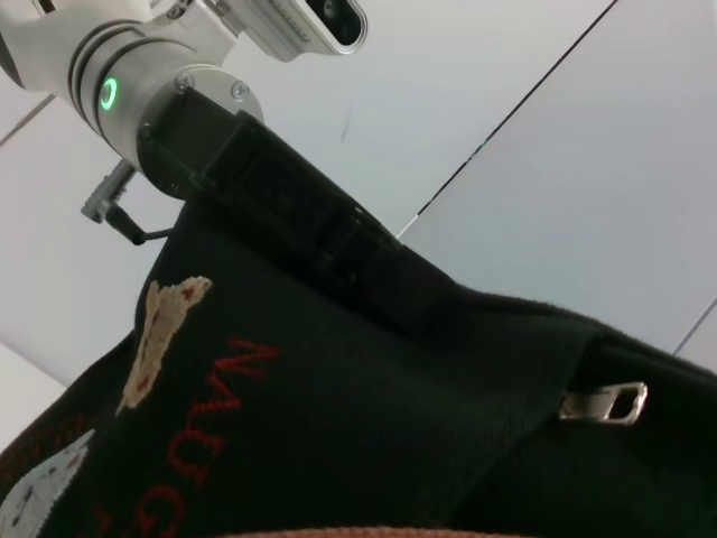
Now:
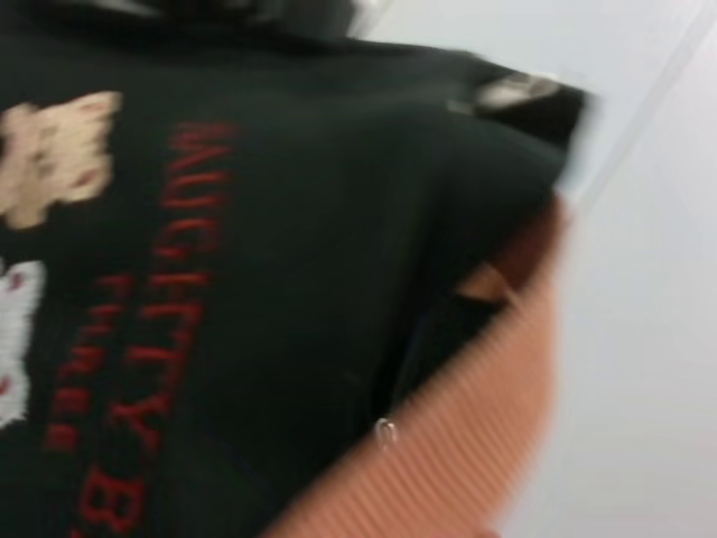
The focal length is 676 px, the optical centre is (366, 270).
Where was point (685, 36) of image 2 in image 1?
out of view
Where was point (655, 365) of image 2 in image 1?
out of view
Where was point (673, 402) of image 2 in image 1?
out of view
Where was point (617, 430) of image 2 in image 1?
out of view
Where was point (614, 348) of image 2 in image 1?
out of view
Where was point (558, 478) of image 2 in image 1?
out of view
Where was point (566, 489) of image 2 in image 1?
out of view
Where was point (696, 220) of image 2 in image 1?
out of view
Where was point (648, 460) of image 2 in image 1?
out of view
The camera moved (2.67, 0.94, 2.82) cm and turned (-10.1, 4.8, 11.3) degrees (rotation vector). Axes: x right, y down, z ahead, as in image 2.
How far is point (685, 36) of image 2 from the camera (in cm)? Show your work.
In image 1: out of view, so can't triangulate
Estimated depth: about 55.4 cm
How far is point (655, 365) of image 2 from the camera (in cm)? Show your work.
In image 1: out of view, so can't triangulate
Estimated depth: about 46.4 cm
